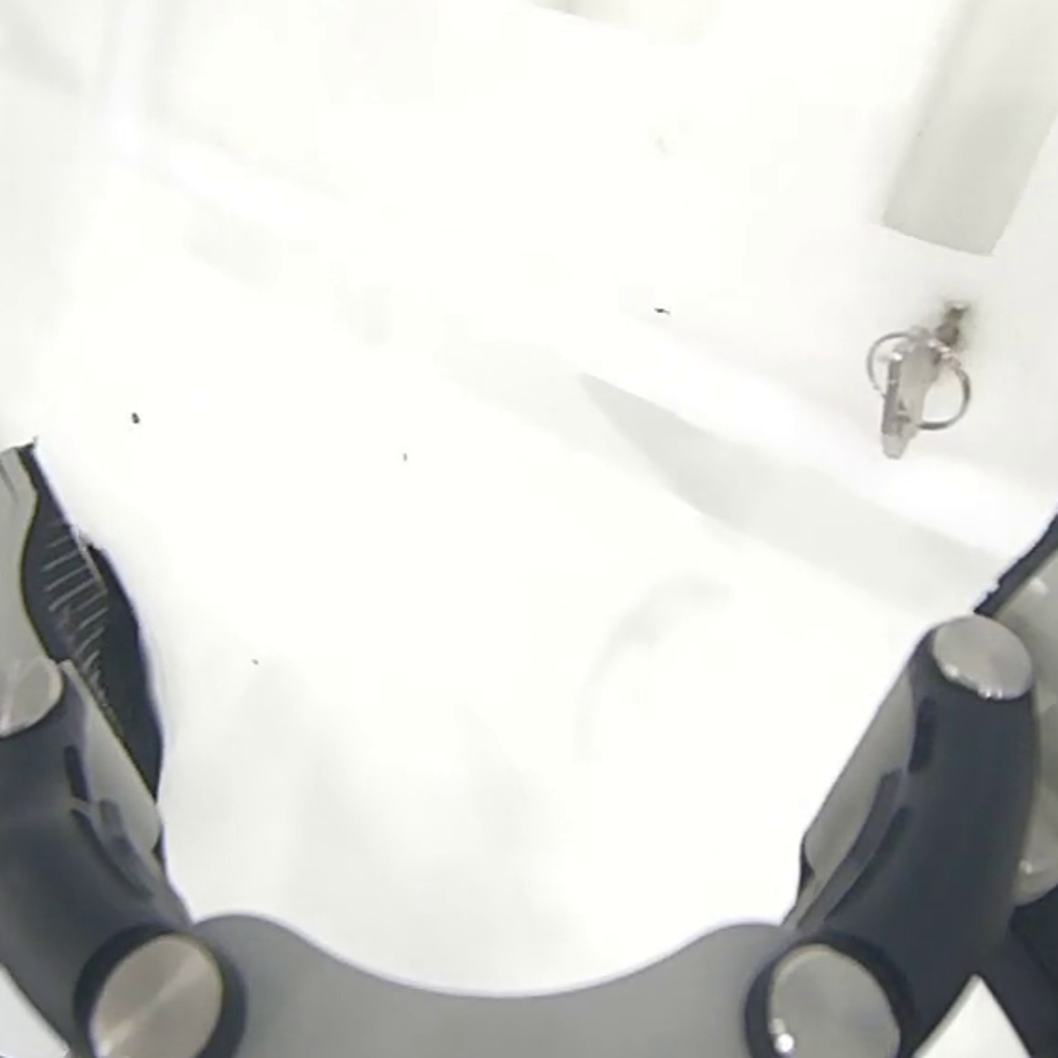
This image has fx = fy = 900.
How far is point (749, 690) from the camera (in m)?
0.24
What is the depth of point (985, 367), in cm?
17.0
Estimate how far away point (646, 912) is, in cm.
26.7
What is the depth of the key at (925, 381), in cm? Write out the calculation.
Actual span ≈ 1.8 cm
Edges: (871, 383), (969, 380)
Span in the image = √((969 − 871)² + (383 − 380)²) = 98 px
Depth = focal length × actual span ÷ span in the image = 900 × 1.8 ÷ 98 = 16.5 cm
